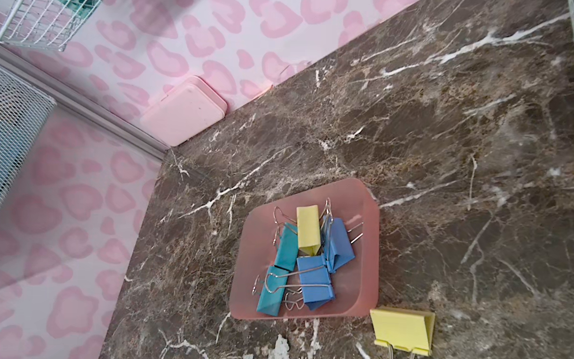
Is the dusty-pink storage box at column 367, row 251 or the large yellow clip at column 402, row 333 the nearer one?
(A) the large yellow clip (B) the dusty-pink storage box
(A)

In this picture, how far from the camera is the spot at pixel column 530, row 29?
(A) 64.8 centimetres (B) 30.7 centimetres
(B)

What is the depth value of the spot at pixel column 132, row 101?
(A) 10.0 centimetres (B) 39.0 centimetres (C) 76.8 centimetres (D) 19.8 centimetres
(C)

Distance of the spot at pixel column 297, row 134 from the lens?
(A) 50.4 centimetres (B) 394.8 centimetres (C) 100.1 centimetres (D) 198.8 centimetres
(A)

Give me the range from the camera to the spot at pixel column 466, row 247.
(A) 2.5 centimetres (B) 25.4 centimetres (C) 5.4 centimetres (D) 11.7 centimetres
(B)

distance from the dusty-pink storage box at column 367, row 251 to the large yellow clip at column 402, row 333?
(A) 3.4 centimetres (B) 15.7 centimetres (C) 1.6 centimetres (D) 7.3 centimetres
(D)

